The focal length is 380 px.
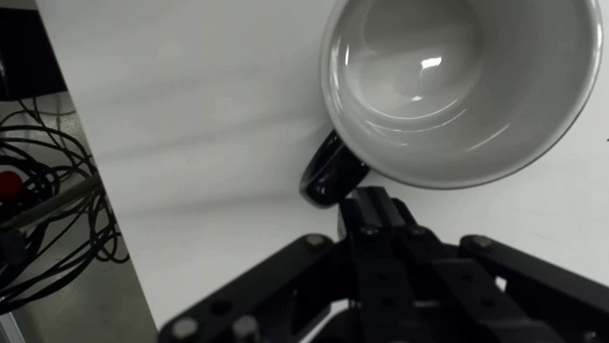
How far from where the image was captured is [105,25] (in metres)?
0.235

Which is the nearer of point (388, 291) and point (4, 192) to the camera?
point (388, 291)

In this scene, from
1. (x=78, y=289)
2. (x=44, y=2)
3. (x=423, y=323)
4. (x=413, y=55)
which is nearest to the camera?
(x=423, y=323)

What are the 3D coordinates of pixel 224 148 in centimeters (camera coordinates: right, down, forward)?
(-5.3, -1.5, 25.0)

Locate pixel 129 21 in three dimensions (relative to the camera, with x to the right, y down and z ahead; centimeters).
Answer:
(-10.6, -9.1, 23.1)

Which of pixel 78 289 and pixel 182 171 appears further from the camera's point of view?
pixel 78 289

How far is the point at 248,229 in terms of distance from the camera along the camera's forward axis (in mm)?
268

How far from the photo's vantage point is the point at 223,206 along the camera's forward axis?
265 mm

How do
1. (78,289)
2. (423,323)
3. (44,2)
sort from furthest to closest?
(78,289)
(44,2)
(423,323)

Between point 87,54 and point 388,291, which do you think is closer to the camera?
point 388,291

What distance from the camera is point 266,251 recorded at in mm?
272

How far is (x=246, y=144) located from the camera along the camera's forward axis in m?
0.246

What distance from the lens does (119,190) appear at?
0.899ft

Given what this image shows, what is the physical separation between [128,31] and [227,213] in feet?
0.431

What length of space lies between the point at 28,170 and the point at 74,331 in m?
1.444

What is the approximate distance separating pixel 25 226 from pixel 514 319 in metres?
0.287

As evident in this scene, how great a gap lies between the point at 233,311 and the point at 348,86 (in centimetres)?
15.5

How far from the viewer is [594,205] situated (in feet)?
0.744

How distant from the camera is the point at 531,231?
0.237 meters

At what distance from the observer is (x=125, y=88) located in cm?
24.7

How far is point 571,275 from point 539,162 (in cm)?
13.2

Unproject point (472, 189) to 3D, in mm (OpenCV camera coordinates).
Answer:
(102, 11, 234)

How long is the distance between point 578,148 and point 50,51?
46.0 cm
